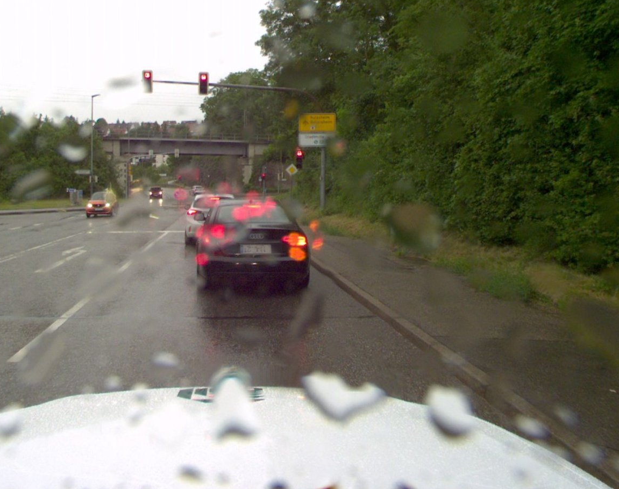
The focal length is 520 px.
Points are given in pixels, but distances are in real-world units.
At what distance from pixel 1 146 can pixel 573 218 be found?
6322 centimetres

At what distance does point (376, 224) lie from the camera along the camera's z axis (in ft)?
54.6

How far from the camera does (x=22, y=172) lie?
55690 mm

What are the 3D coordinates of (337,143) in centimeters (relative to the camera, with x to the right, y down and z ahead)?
(122, -534, 2792)

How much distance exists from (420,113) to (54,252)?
32.1 ft

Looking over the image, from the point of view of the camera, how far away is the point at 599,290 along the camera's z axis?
7236 millimetres

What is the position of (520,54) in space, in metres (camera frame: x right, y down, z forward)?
(3.20, -2.99, 8.69)

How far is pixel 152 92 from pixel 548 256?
1747cm

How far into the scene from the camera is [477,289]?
27.9 ft

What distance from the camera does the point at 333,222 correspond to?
20.5m

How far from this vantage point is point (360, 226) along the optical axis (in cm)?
1728

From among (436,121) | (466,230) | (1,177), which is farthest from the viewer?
(1,177)

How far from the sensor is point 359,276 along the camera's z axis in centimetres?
899

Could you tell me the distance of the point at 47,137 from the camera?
210ft

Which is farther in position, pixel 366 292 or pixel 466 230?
pixel 466 230

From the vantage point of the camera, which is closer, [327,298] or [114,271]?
[327,298]

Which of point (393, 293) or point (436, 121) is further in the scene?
point (436, 121)

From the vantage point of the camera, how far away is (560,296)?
724 cm

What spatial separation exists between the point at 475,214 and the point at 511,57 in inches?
129

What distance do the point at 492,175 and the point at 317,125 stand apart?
13449mm

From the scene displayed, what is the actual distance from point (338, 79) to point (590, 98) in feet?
74.1

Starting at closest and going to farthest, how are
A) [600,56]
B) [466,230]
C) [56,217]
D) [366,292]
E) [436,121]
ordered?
[366,292] → [600,56] → [466,230] → [436,121] → [56,217]

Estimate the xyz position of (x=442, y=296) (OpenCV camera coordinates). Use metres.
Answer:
(1.67, 0.65, 7.55)
